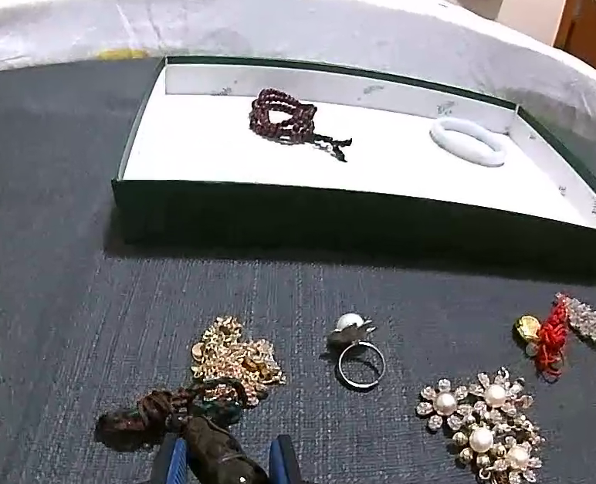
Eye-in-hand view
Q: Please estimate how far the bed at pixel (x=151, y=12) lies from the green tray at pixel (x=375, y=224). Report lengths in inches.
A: 18.3
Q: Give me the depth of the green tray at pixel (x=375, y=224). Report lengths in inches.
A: 9.0
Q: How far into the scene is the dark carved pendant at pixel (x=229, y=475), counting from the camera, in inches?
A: 4.1
